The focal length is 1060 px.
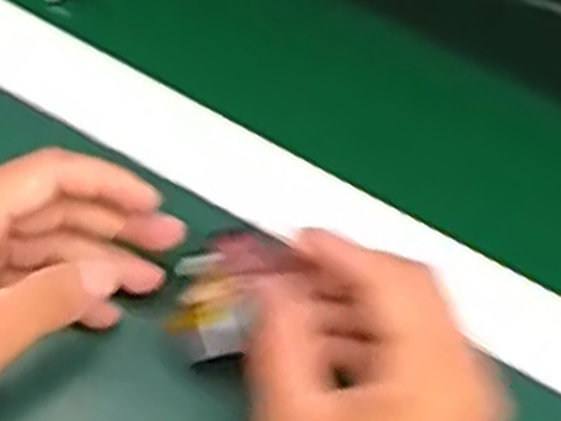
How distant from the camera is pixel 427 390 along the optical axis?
0.369 metres

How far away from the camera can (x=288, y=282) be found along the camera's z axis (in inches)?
15.99

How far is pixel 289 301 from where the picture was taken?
1.321 feet

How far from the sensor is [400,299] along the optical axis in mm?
384

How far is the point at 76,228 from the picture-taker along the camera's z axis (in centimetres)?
40.6

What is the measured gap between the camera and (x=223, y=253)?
1.357 feet

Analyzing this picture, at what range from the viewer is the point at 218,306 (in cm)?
41.3

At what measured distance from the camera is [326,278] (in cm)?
40.2

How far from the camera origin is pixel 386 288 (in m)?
0.388
